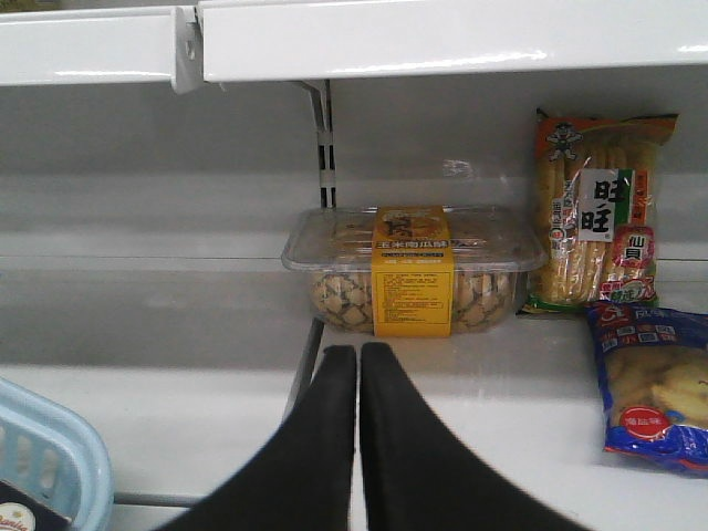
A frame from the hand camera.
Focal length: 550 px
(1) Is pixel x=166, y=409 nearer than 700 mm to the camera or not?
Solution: yes
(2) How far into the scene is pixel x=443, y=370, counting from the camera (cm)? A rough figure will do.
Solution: 48 cm
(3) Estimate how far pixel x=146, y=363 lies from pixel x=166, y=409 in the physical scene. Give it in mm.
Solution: 80 mm
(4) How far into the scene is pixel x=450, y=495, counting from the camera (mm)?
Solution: 65 mm
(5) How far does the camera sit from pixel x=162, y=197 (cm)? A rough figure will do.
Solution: 67 cm
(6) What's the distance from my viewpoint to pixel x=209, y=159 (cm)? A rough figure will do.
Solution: 64 cm
